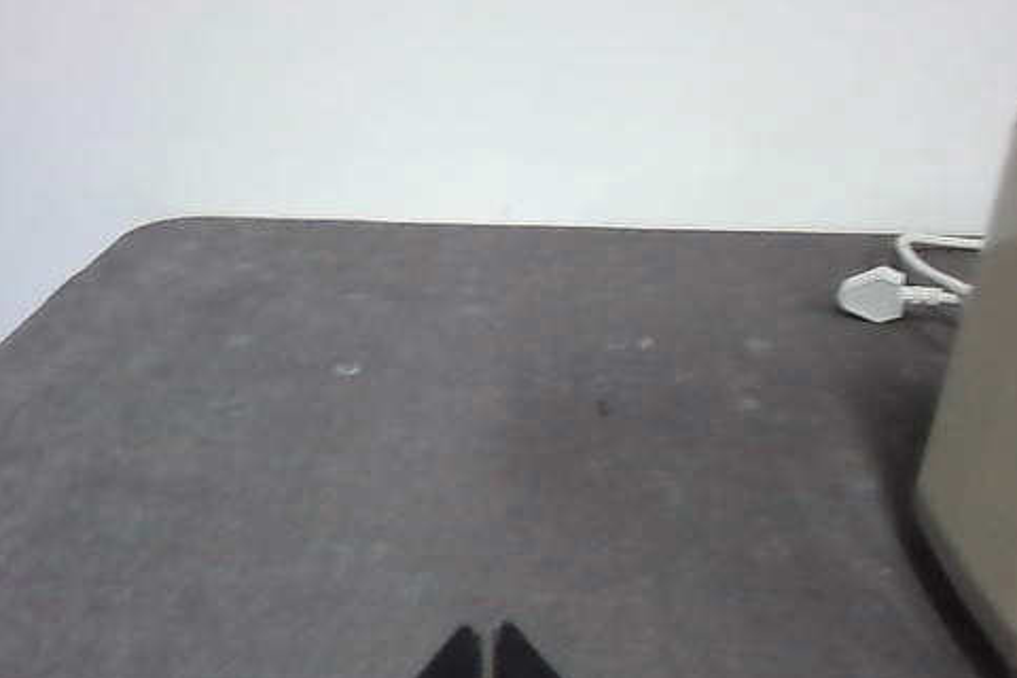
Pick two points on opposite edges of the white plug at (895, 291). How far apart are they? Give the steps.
True size ≈ 3.1 cm
Endpoints: (890, 268), (902, 317)
Size in pixels = √((902 - 890)² + (317 - 268)²) = 50 px
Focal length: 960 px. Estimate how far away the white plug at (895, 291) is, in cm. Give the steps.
Depth = focal length · true size / size in pixels = 960 · 3.1 / 50 = 59.5 cm
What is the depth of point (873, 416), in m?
0.503
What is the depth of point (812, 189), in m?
0.738
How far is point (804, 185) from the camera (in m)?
0.737
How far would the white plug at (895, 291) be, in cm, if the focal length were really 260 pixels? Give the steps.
Depth = focal length · true size / size in pixels = 260 · 3.1 / 50 = 16.1 cm
